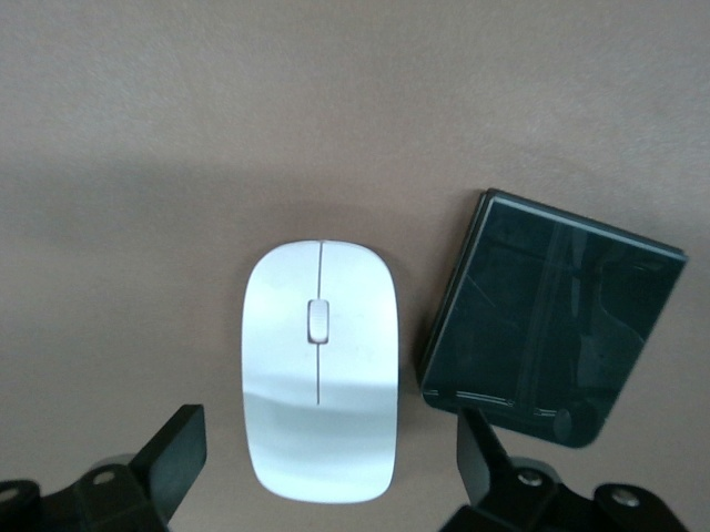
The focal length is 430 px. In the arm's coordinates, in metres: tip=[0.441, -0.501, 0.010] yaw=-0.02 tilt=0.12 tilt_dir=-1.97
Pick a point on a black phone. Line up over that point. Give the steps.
Black phone: pixel (553, 315)
Spot straight below the gripper: (331, 433)
Gap right in the picture ≈ 0.080 m
Gap up in the picture ≈ 0.047 m
Picture right, in the arm's axes = (cos(yaw), sin(yaw)) = (cos(-0.02), sin(-0.02)) = (1.000, -0.020)
Picture up, in the arm's axes = (-sin(yaw), cos(yaw)) = (0.020, 1.000)
Move = gap right * picture right + gap up * picture up = 0.080 * (1.000, -0.020) + 0.047 * (0.020, 1.000) = (0.081, 0.045) m
Target = tip + move = (0.441, -0.501) + (0.081, 0.045) = (0.522, -0.456) m
Distance to move = sqrt(0.081^2 + 0.045^2) = 0.093 m
Lined up already (within 0.02 m)? 0.093 >= 0.02, so no
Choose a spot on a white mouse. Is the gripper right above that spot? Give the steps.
White mouse: pixel (320, 372)
Spot straight below the gripper: (331, 433)
Gap right in the picture ≈ -0.002 m
Gap up in the picture ≈ 0.029 m
Picture right, in the arm's axes = (cos(yaw), sin(yaw)) = (cos(-0.02), sin(-0.02)) = (1.000, -0.020)
Picture up, in the arm's axes = (-sin(yaw), cos(yaw)) = (0.020, 1.000)
Move = gap right * picture right + gap up * picture up = -0.002 * (1.000, -0.020) + 0.029 * (0.020, 1.000) = (-0.001, 0.029) m
Target = tip + move = (0.441, -0.501) + (-0.001, 0.029) = (0.440, -0.472) m
Distance to move = sqrt((-0.001)^2 + 0.029^2) = 0.029 m
Lined up (within 0.02 m)? 0.029 >= 0.02, so no
